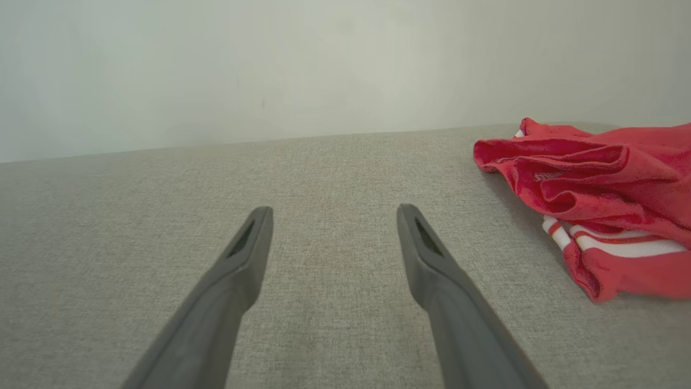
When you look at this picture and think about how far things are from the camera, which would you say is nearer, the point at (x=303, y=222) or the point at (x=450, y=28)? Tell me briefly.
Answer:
The point at (x=303, y=222) is closer.
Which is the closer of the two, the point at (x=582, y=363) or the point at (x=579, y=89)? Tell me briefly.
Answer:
I'd say the point at (x=582, y=363).
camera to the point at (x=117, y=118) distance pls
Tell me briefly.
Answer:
0.536 m or so.
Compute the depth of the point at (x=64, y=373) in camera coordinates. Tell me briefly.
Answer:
Around 0.138 m.
